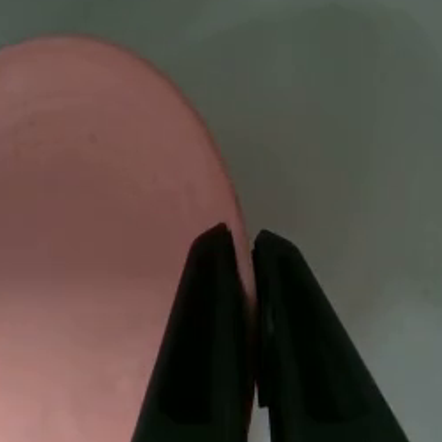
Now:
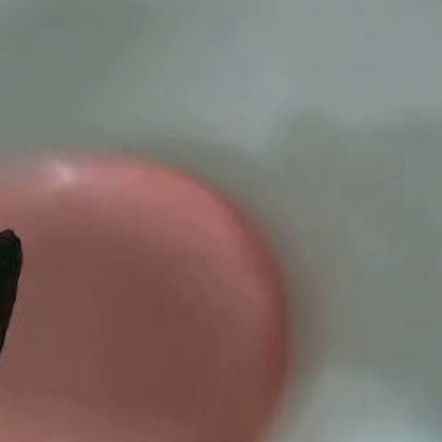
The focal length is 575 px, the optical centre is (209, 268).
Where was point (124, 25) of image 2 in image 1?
out of view
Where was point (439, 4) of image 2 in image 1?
out of view
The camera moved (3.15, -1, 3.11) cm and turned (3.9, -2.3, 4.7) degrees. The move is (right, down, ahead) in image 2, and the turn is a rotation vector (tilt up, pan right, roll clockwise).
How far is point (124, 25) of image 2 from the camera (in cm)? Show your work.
Match in image 1: out of view, so can't triangulate
Depth ≈ 24.9 cm
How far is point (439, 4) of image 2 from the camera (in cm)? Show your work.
Match in image 1: out of view, so can't triangulate
Depth ≈ 18.9 cm
